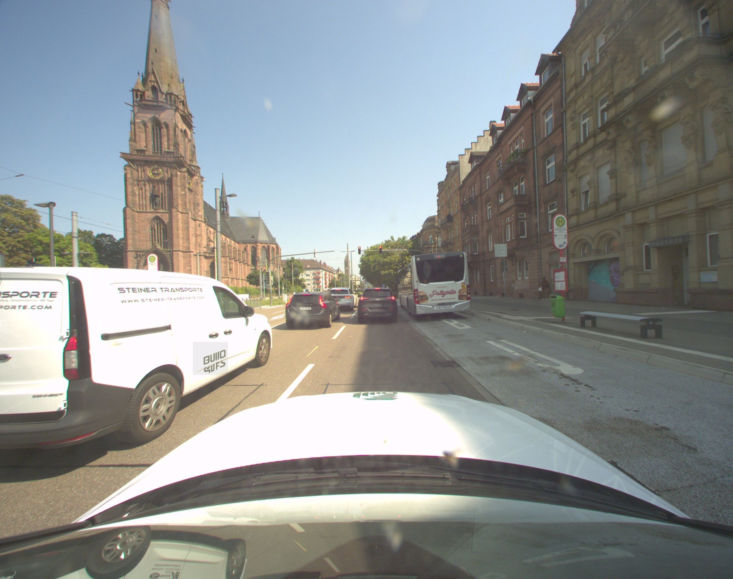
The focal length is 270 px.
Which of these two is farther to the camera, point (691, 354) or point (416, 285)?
point (416, 285)

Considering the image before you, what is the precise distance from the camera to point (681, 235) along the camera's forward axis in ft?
38.2

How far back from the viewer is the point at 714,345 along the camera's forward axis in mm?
5216

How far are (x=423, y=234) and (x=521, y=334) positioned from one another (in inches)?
2575

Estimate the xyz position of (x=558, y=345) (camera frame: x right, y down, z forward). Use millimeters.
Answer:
(4283, 1317, 6295)

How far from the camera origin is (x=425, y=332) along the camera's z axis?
31.0ft

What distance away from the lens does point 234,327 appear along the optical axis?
4534 mm

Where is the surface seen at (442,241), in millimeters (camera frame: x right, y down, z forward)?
(13530, -8837, 52298)

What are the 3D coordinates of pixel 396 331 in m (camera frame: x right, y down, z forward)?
(0.90, 1.55, 9.96)

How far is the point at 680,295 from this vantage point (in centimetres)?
1246

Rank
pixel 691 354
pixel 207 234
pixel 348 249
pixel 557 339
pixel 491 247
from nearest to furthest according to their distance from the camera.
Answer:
pixel 691 354 < pixel 557 339 < pixel 491 247 < pixel 348 249 < pixel 207 234

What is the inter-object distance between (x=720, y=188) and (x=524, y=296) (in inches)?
565

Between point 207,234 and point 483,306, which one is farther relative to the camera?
point 207,234

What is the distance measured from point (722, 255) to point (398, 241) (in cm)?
6345

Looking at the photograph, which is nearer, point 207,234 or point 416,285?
point 416,285

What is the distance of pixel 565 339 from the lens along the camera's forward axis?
22.2 feet

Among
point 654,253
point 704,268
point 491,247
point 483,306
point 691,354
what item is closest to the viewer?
point 691,354

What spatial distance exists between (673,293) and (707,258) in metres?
2.09

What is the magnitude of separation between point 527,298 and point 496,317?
14.1 m

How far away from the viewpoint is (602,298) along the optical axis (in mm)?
17108

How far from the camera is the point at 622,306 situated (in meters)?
13.5

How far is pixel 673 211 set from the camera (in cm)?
1185

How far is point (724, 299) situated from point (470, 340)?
10566 millimetres
